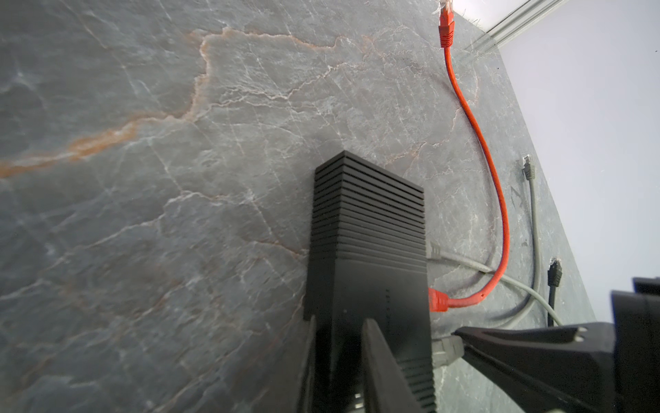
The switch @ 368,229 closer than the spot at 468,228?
yes

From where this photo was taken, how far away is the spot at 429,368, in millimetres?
115 millimetres

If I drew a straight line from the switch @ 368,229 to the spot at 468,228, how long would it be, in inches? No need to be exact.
7 inches

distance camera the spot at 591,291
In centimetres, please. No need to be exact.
49 centimetres

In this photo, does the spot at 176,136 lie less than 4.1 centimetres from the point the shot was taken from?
no

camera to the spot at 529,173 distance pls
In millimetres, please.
392 millimetres

